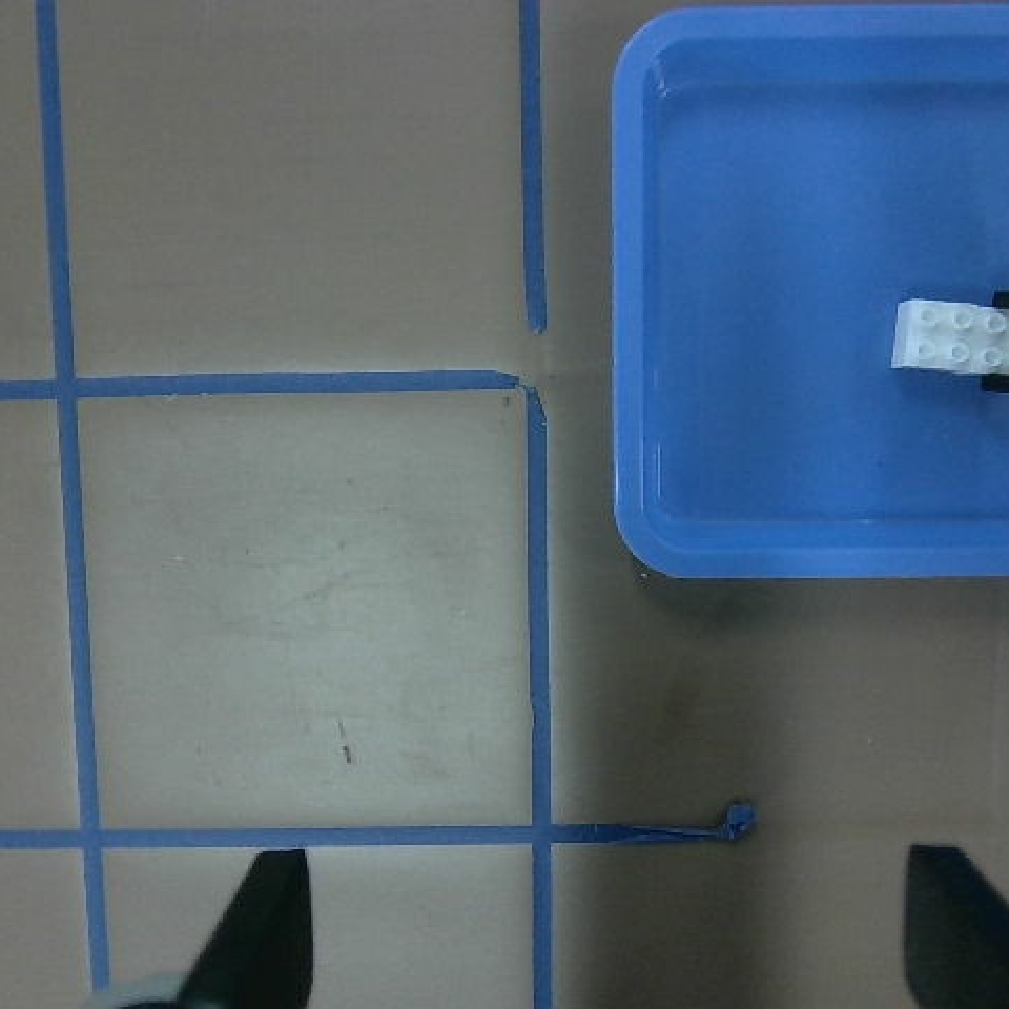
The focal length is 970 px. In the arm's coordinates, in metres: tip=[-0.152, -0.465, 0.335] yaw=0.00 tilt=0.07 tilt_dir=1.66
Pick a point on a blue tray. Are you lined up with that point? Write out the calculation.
Blue tray: at (822, 167)
Spot straight below the gripper: (571, 587)
Gap right in the picture ≈ 0.129 m
Gap up in the picture ≈ 0.208 m
Picture right, in the arm's axes = (cos(yaw), sin(yaw)) = (cos(0.00), sin(0.00)) = (1.000, 0.000)
Picture up, in the arm's axes = (-sin(yaw), cos(yaw)) = (0.000, 1.000)
Move = gap right × picture right + gap up × picture up = 0.129 × (1.000, 0.000) + 0.208 × (0.000, 1.000) = (0.129, 0.208) m
New position = tip + move = (-0.152, -0.465) + (0.129, 0.208) = (-0.023, -0.257) m
Length of the move = √(0.129² + 0.208²) = 0.245 m
Lined up (within 0.02 m)? 0.245 ≥ 0.02, so no
